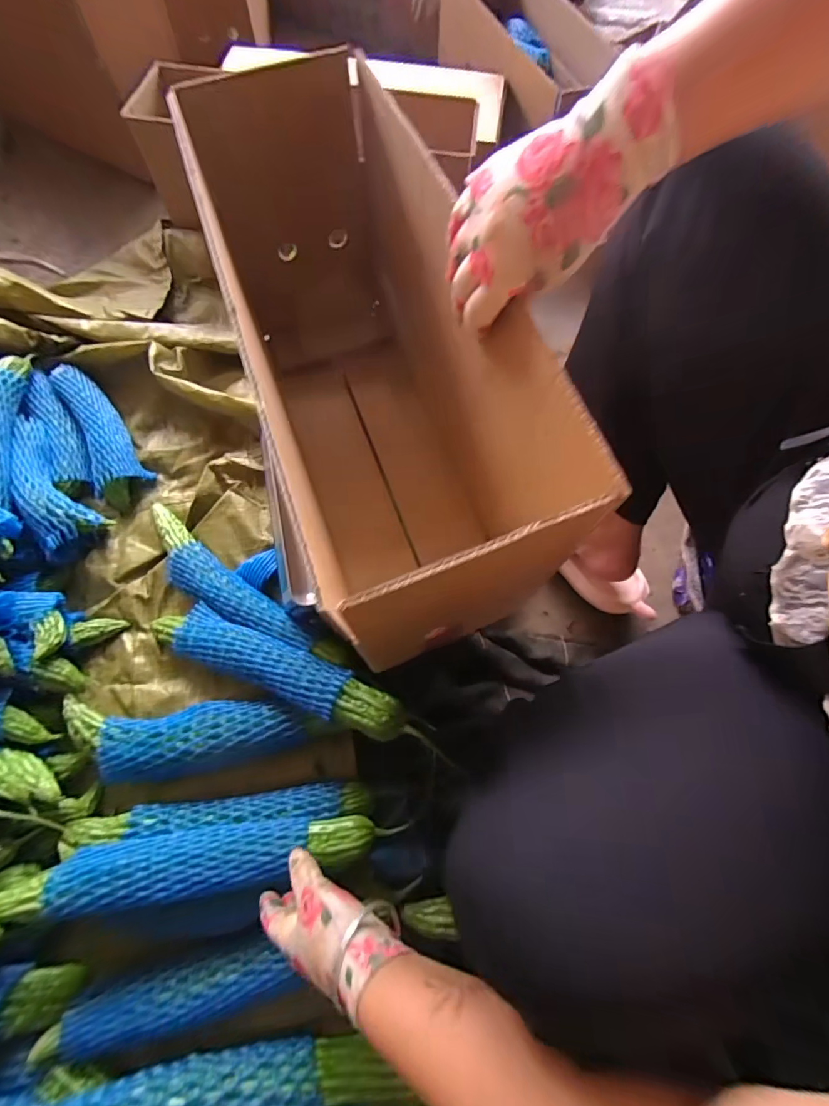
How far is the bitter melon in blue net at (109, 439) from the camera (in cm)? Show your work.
Endpoints: (52, 369), (128, 496)
Real size ≈ 22.7 cm
Apparent size = sqrt((128 - 52)^2 + (496 - 369)^2) = 148 px
Focal length ≈ 450 px
Depth = focal length * real size / apparent size = 450 * 22.7 / 148 = 69.0 cm
